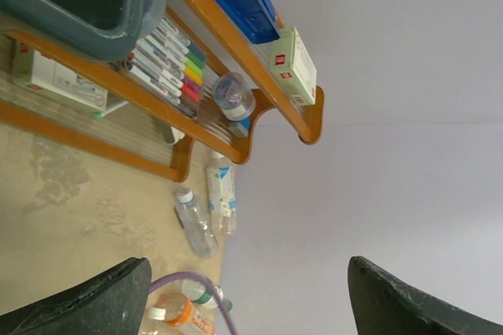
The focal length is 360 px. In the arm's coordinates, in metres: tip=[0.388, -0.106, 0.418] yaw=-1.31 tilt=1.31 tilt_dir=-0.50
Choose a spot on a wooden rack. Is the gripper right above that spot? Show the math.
Wooden rack: at (205, 130)
Where the gripper would land: left of the picture
Gap right in the picture ≈ 0.368 m
Gap up in the picture ≈ 0.109 m
Picture right, in the arm's axes = (cos(yaw), sin(yaw)) = (cos(-1.31), sin(-1.31)) = (0.258, -0.966)
Picture up, in the arm's axes = (-sin(yaw), cos(yaw)) = (0.966, 0.258)
Move = gap right · picture right + gap up · picture up = 0.368 · (0.258, -0.966) + 0.109 · (0.966, 0.258) = (0.200, -0.327) m
Target = tip + move = (0.388, -0.106) + (0.200, -0.327) = (0.588, -0.433) m
Distance to move = √(0.200² + (-0.327)²) = 0.383 m
Lined up (within 0.02 m)? 0.383 ≥ 0.02, so no
